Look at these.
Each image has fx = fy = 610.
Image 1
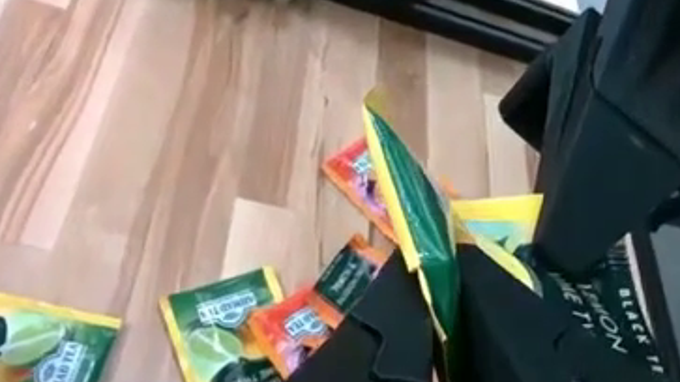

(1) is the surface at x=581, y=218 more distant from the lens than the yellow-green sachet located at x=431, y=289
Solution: Yes
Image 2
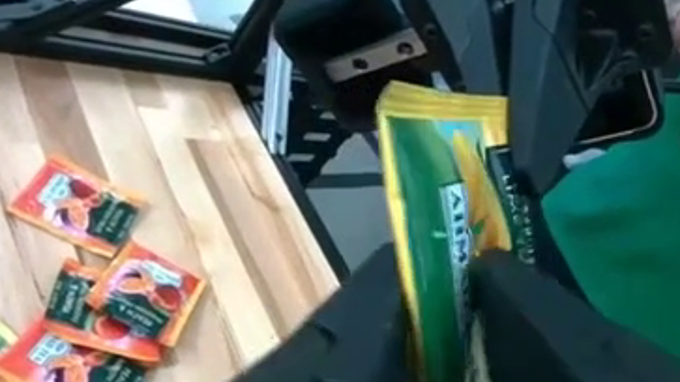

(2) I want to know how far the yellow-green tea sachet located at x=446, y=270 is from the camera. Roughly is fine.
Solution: The camera is 4 in from the yellow-green tea sachet located at x=446, y=270.
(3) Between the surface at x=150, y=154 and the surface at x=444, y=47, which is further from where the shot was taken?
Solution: It would be the surface at x=150, y=154.
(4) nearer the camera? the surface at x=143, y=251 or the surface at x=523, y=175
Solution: The surface at x=523, y=175, by the look of it.
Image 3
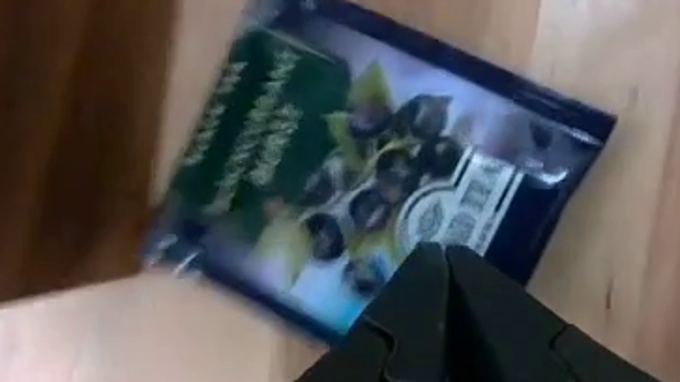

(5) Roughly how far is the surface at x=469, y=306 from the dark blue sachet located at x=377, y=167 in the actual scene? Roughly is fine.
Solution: Roughly 2 in.
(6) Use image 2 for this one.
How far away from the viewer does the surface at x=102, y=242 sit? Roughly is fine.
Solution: Estimated at 18 in.
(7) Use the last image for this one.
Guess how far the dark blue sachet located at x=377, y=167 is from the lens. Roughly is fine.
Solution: I'd say 5 in.
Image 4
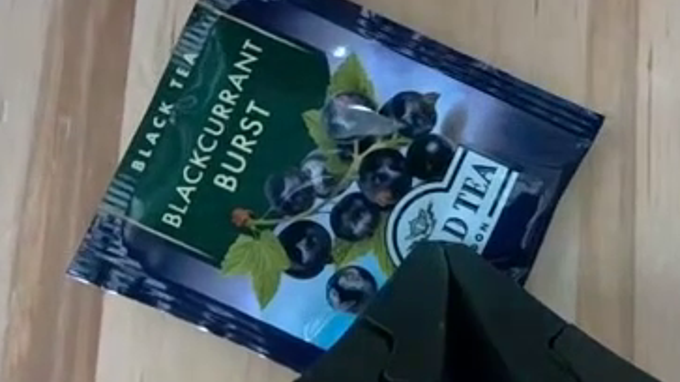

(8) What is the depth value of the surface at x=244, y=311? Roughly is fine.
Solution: About 4 in from the camera.
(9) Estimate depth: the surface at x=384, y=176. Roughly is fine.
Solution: Looks like 3 in.
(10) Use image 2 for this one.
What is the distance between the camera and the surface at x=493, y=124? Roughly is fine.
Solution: Estimated at 5 in.
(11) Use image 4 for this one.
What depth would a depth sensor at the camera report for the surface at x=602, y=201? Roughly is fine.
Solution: I'd estimate 3 in.
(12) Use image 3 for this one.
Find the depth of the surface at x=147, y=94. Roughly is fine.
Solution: It's roughly 5 in from the lens.
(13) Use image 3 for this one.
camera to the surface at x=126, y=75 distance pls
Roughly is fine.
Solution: About 5 in.
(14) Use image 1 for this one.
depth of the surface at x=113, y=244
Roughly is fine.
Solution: Around 14 in.
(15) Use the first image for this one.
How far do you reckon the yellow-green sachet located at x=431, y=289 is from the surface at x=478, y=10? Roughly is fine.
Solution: Roughly 20 in.
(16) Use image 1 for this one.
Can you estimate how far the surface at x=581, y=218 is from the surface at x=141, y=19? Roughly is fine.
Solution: Straight line: 15 in.
